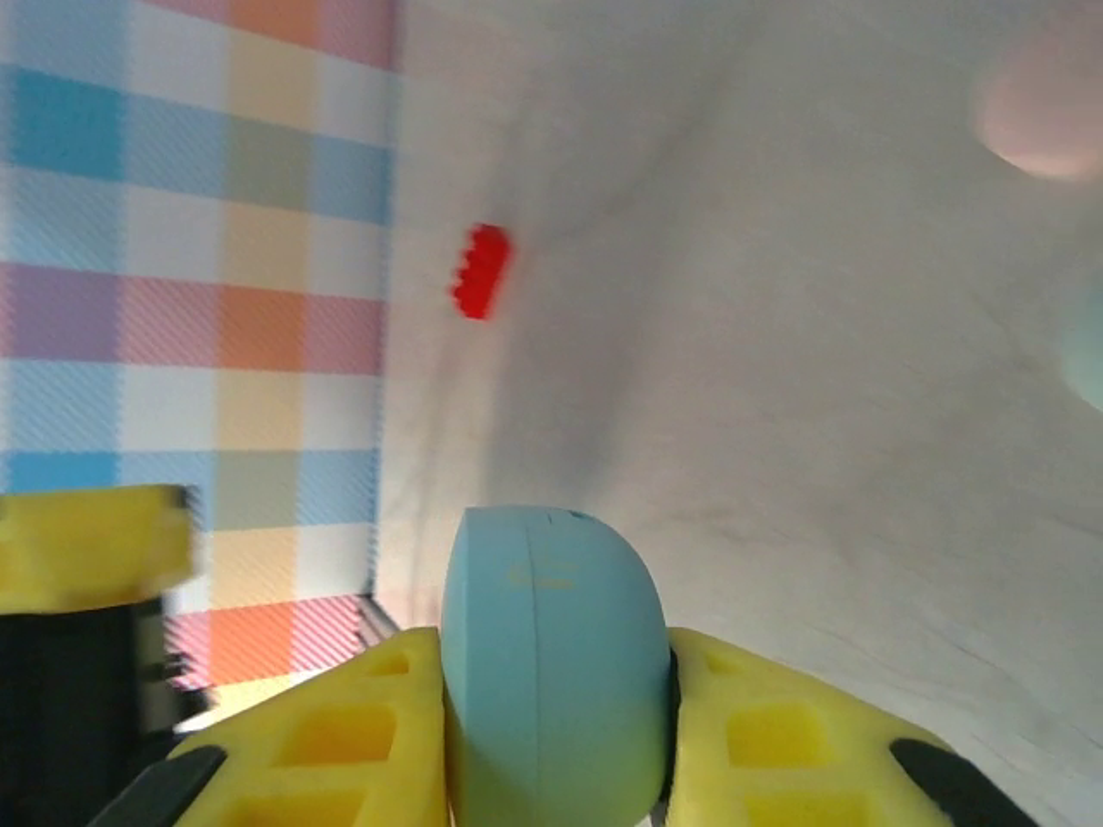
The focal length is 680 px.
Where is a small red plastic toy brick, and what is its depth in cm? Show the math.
Position in the image: (488, 254)
Endpoints: (468, 315), (496, 226)
Size in pixels = sqrt((496 - 468)**2 + (315 - 226)**2) = 93 px
Real size ~ 6.8 cm
Distance = focal length * real size / size in pixels = 680 * 6.8 / 93 = 49.7 cm
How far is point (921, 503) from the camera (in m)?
0.23
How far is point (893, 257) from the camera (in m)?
0.24
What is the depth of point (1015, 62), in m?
0.18
